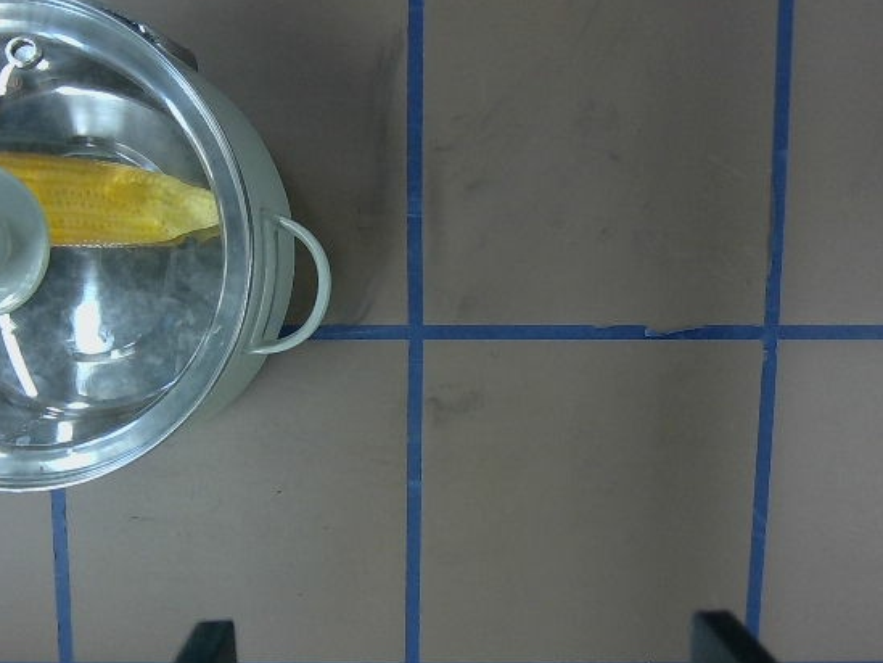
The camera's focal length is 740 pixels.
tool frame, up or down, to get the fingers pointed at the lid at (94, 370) Up.
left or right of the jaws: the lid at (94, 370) Left.
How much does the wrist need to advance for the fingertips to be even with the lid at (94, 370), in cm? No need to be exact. About 25 centimeters.
